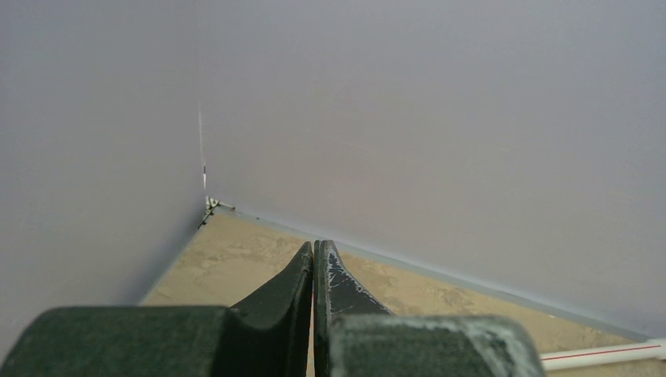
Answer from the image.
Operator: From the camera, how far is the spot at pixel 306,219? I need it in m.
Robot: 0.671 m.
Operator: Between the spot at pixel 150,231 and the spot at pixel 77,219, what's closest to the camera?
Robot: The spot at pixel 77,219.
Operator: Please report the distance between the lens and the spot at pixel 574,318. I need it in m.
Robot: 0.642 m.
Operator: Check: the spot at pixel 596,156 nearer than 1 m to camera? (yes/no)
Robot: Yes.
Operator: how far away is the spot at pixel 605,56 from the camera in this shot
I need it in m.
Robot: 0.386 m.
Operator: More than 0.9 m between the camera and the spot at pixel 347,135? (yes/no)
Robot: No.
